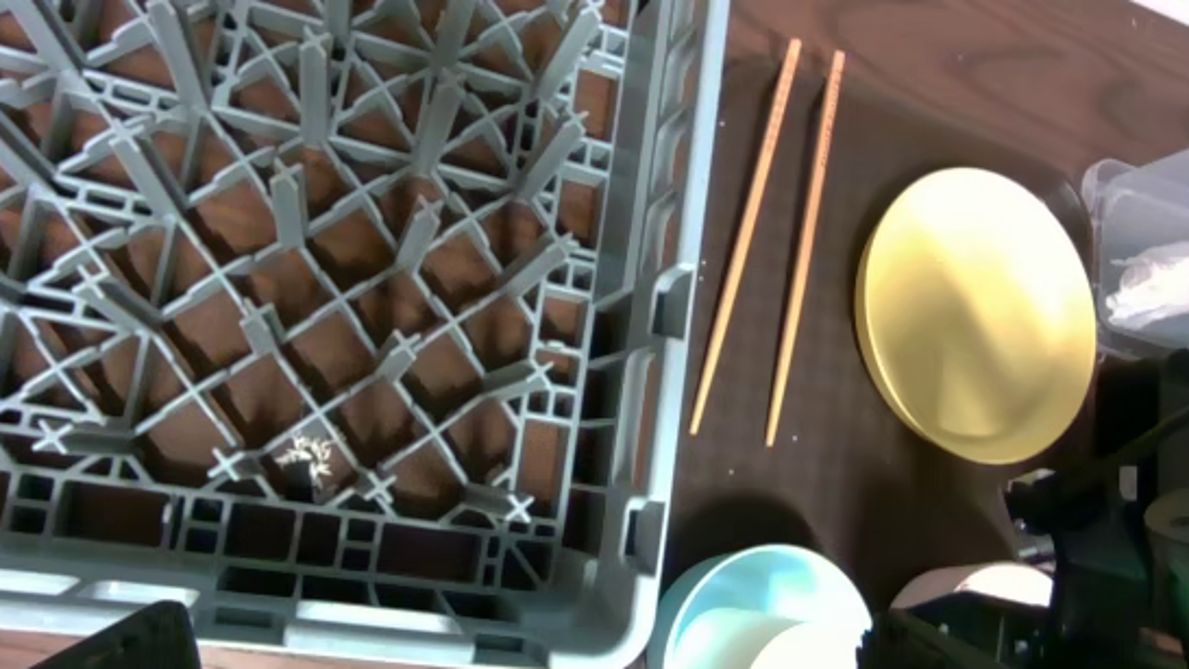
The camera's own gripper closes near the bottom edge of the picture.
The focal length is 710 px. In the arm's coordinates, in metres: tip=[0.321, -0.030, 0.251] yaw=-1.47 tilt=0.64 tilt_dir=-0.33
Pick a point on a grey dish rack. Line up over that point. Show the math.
Grey dish rack: at (25, 519)
Going straight down, the gripper lands at: (367, 525)
Gap right in the picture ≈ -0.139 m
Gap up in the picture ≈ 0.002 m
Picture right, in the arm's axes = (cos(yaw), sin(yaw)) = (cos(-1.47), sin(-1.47)) = (0.101, -0.995)
Picture up, in the arm's axes = (-sin(yaw), cos(yaw)) = (0.995, 0.101)
Move = gap right · picture right + gap up · picture up = -0.139 · (0.101, -0.995) + 0.002 · (0.995, 0.101) = (-0.012, 0.139) m
New position = tip + move = (0.321, -0.030) + (-0.012, 0.139) = (0.309, 0.109) m
Distance to move = √((-0.012)² + 0.139²) = 0.140 m
Lined up before the move (within 0.02 m)? 0.140 ≥ 0.02, so no
